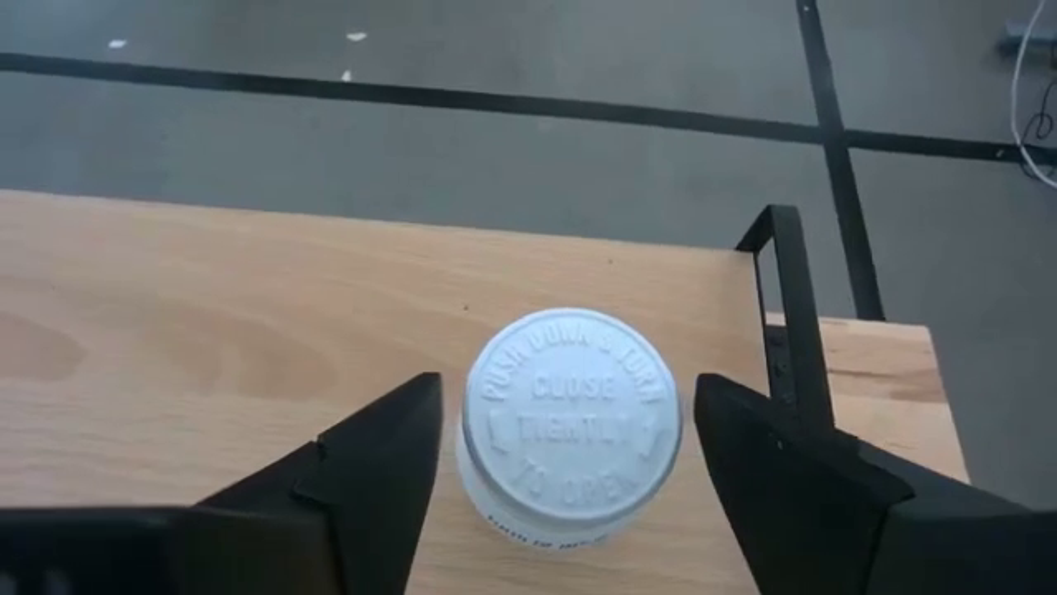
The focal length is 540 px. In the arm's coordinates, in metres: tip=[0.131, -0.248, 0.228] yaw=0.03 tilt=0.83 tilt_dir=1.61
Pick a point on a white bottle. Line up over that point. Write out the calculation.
White bottle: at (567, 425)
Spot straight below the gripper: (576, 391)
Gap right in the picture ≈ -0.002 m
Gap up in the picture ≈ -0.008 m
Picture right, in the arm's axes = (cos(yaw), sin(yaw)) = (cos(0.03), sin(0.03)) = (1.000, 0.030)
Picture up, in the arm's axes = (-sin(yaw), cos(yaw)) = (-0.030, 1.000)
Move = gap right × picture right + gap up × picture up = -0.002 × (1.000, 0.030) + (-0.008) × (-0.030, 1.000) = (-0.002, -0.008) m
New position = tip + move = (0.131, -0.248) + (-0.002, -0.008) = (0.129, -0.256) m
Distance to move = √((-0.002)² + (-0.008)²) = 0.008 m
Lined up already (within 0.02 m)? 0.008 < 0.02, so yes
